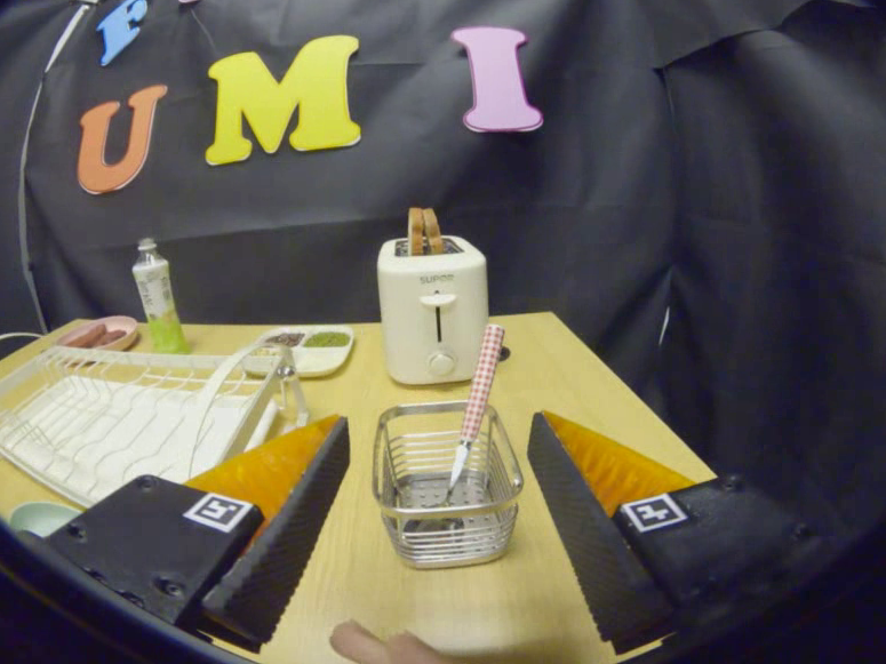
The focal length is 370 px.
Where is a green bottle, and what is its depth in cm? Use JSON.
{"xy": [152, 269], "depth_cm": 42.4}
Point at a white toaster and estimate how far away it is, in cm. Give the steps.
Pixel: (431, 284)
Edge pixels: (380, 313), (487, 306)
Size in the image = sqrt((487 - 380)^2 + (313 - 306)^2) = 107 px
Physical size: about 11.4 cm
Distance from the camera = focal length * physical size / size in the image = 370 * 11.4 / 107 = 39.4 cm
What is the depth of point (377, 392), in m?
0.42
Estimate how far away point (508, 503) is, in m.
0.16
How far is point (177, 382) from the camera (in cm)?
39.5
